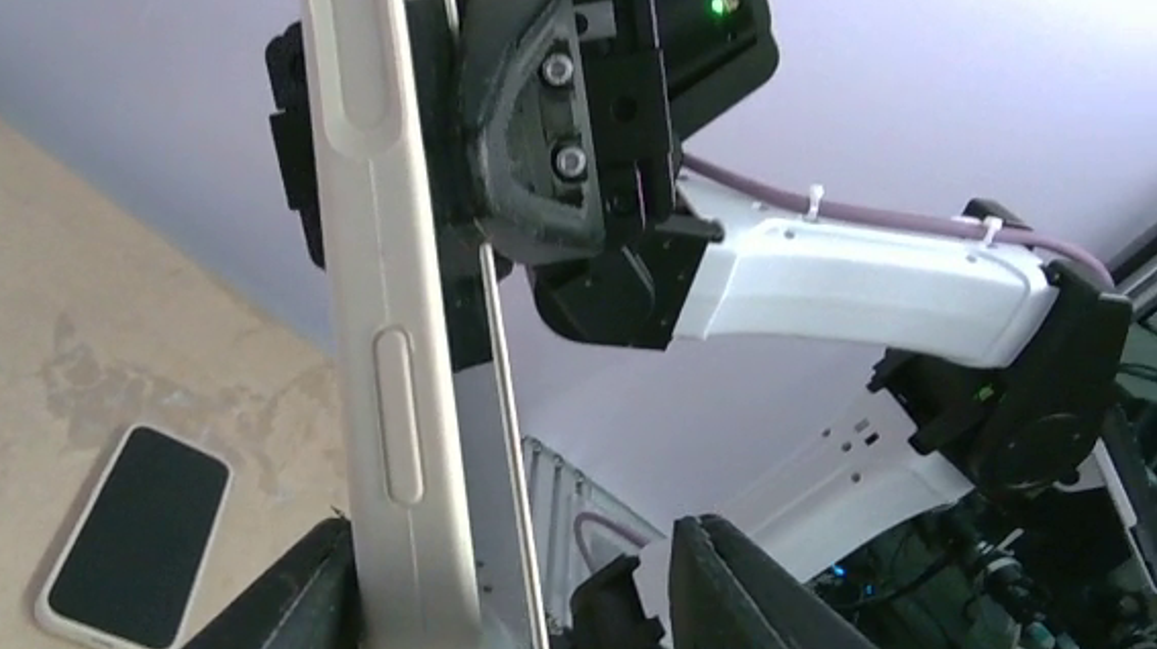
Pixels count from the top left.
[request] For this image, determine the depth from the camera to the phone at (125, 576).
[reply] 43.5 centimeters
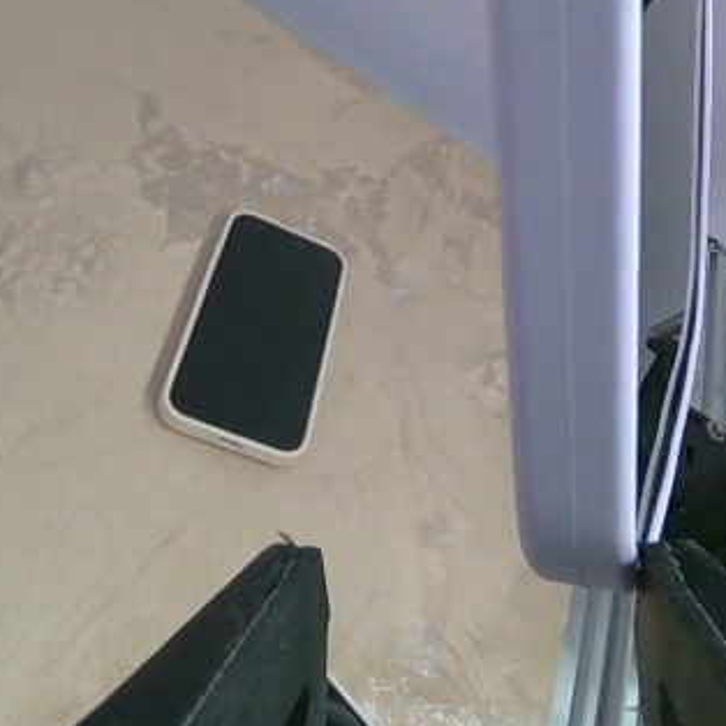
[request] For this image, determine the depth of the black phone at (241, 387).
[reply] 45.0 centimeters
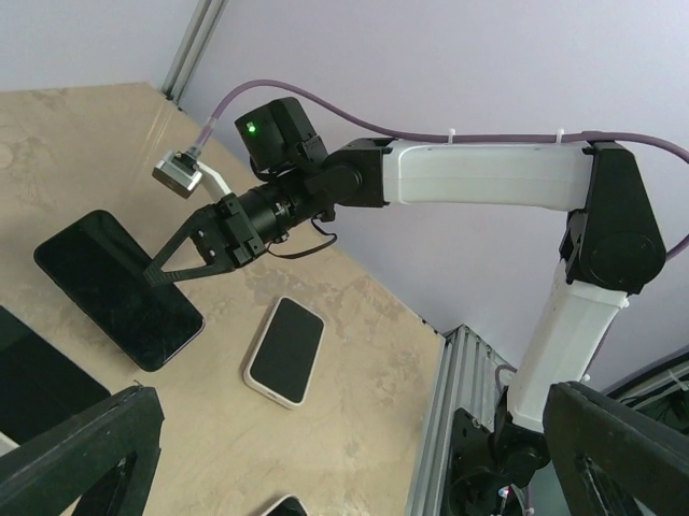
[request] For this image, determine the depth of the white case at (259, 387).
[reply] 45.5 centimeters
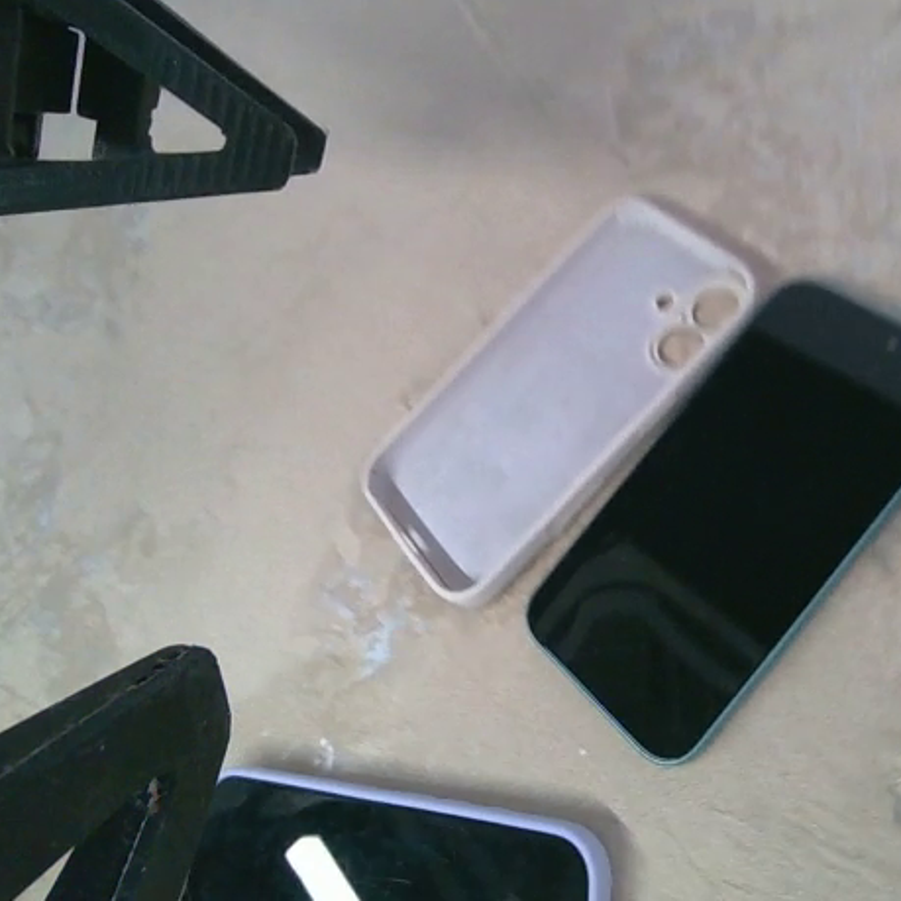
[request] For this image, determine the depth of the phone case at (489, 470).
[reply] 28.2 centimeters
